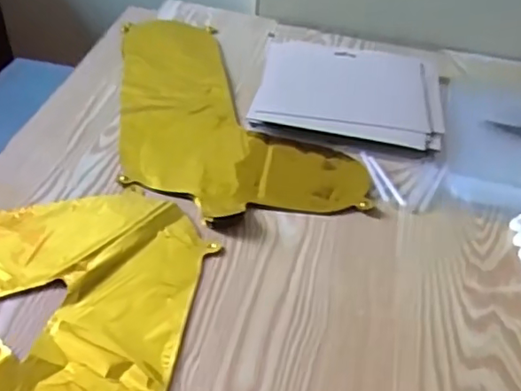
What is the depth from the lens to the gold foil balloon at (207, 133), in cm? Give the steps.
Edge pixels: (118, 177), (370, 178)
True size across the view ≈ 28.9 cm
Size in the image = √((370 − 118)² + (178 − 177)²) = 252 px
Focal length ≈ 570 px
Depth = focal length × true size ÷ size in the image = 570 × 28.9 ÷ 252 = 65.4 cm
